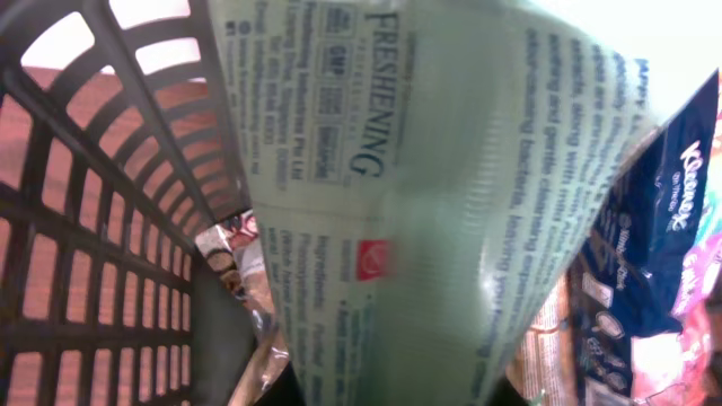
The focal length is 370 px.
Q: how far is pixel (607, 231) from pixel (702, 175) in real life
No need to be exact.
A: Around 5 cm.
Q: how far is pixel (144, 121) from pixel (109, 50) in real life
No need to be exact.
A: Around 4 cm.
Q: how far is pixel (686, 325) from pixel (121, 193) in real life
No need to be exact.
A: Around 31 cm.
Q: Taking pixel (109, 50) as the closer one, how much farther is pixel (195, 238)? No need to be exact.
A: Around 14 cm.
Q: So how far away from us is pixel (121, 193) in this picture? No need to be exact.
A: Around 16 cm.
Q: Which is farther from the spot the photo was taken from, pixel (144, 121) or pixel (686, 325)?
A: Pixel (686, 325).
